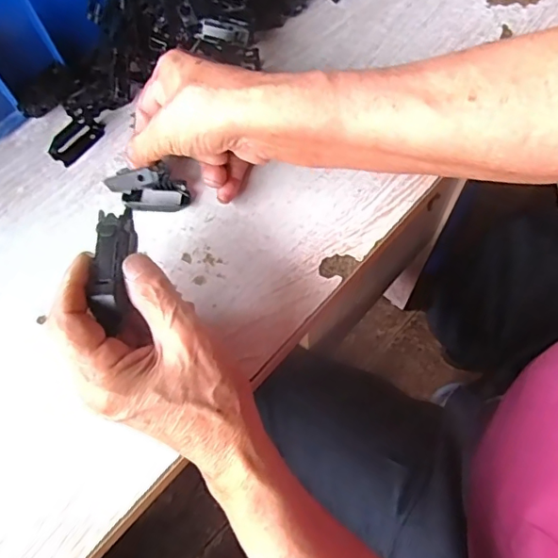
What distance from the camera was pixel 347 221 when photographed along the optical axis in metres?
0.384

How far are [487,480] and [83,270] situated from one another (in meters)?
0.313

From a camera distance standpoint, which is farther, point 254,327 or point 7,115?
point 7,115

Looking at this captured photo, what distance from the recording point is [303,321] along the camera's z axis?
14.04 inches

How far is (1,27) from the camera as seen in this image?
393 mm

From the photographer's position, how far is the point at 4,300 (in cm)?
37.3

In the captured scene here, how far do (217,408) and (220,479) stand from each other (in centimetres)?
4.0

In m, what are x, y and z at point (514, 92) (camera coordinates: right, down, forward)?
(0.119, -0.094, 0.267)

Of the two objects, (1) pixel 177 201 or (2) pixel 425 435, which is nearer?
(1) pixel 177 201

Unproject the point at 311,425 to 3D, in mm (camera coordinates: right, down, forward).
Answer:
(33, 151, 542)

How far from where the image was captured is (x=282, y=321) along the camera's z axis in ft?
1.165

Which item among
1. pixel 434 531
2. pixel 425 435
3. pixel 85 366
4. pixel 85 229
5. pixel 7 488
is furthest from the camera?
pixel 425 435

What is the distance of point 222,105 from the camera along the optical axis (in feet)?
1.025

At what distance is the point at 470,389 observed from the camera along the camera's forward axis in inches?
18.62

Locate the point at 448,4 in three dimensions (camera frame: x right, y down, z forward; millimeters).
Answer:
(147, -238, 457)

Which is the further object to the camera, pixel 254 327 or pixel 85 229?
pixel 85 229

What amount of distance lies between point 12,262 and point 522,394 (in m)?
0.384

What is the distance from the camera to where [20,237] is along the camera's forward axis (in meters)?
0.392

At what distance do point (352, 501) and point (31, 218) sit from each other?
374 millimetres

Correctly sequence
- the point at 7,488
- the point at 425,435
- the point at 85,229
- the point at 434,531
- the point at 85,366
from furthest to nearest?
the point at 425,435
the point at 434,531
the point at 85,229
the point at 7,488
the point at 85,366

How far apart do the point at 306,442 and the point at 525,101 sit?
38.8 cm

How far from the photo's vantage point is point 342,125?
0.298 metres

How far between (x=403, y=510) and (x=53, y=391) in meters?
0.308
